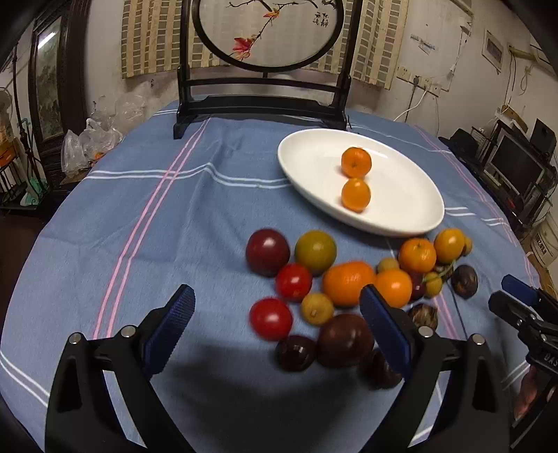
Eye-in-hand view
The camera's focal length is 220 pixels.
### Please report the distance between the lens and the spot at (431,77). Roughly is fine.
77 centimeters

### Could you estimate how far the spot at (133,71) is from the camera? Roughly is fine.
70 centimeters

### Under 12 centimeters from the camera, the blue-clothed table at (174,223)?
No

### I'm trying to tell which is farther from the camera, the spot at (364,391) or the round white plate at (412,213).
The round white plate at (412,213)

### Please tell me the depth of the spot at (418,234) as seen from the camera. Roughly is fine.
19 centimeters

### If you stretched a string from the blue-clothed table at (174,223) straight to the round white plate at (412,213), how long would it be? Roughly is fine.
30 centimeters

